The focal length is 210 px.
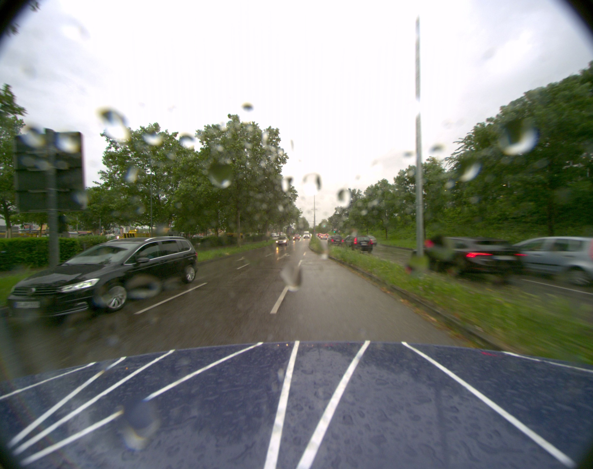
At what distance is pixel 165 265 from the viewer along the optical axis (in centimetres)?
621

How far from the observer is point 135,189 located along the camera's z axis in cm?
2114

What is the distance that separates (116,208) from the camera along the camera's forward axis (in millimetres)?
20510

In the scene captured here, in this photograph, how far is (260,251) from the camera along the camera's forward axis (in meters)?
22.6

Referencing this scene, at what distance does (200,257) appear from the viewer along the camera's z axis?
1488 centimetres

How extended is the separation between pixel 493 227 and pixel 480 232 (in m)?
4.33

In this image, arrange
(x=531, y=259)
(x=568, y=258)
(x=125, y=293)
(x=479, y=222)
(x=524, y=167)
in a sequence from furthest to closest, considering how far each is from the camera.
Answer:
(x=479, y=222) → (x=524, y=167) → (x=568, y=258) → (x=531, y=259) → (x=125, y=293)

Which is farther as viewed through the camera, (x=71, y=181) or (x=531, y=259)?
(x=71, y=181)

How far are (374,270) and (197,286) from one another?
649 centimetres

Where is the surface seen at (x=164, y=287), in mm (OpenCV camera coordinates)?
(-3883, 1481, 6058)

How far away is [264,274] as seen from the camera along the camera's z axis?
9.34 metres

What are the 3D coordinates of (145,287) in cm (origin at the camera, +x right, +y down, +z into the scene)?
(-396, 133, 544)

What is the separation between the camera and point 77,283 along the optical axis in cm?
419

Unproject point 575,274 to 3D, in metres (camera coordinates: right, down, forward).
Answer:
(8.41, 1.15, 6.30)

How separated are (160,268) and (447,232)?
32870 mm

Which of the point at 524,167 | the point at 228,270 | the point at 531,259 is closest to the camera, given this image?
the point at 531,259

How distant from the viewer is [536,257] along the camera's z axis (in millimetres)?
5340

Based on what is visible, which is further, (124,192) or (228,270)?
(124,192)

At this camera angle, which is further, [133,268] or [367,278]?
[367,278]

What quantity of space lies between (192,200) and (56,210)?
14.9m

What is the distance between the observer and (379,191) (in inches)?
1718

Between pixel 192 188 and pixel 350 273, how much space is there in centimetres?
1727

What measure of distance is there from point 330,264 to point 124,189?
27897 mm
